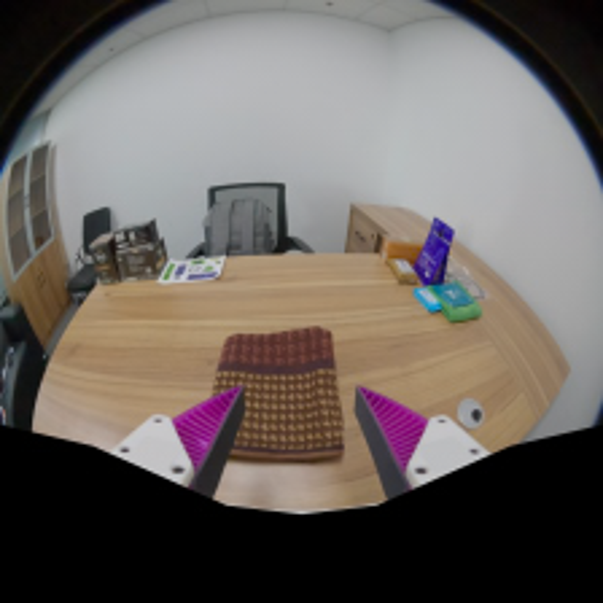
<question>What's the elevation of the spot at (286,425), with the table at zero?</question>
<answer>About 31 mm</answer>
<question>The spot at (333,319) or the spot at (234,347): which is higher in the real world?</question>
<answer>The spot at (234,347)</answer>
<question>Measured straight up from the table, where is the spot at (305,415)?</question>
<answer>About 33 mm</answer>
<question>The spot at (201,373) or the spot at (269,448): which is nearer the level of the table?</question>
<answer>The spot at (201,373)</answer>
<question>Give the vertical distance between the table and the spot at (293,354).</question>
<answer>About 54 mm</answer>
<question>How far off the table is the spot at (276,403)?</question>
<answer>About 33 mm</answer>
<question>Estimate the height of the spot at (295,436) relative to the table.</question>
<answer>About 31 mm</answer>
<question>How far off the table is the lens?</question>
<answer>About 327 mm</answer>
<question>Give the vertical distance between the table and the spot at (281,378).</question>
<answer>About 40 mm</answer>
